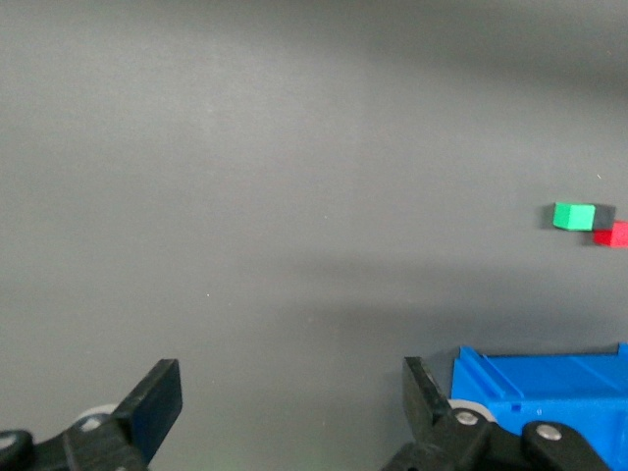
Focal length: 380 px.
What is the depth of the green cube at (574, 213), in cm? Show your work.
True span ≈ 3.8 cm
Endpoints: (573, 230), (575, 204)
Span in the image = √((575 − 573)² + (230 − 204)²) = 26 px
Depth = focal length × true span ÷ span in the image = 380 × 3.8 ÷ 26 = 55.5 cm
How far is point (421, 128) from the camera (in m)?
0.537
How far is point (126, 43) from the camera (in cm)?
49.3
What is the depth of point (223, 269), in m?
0.564
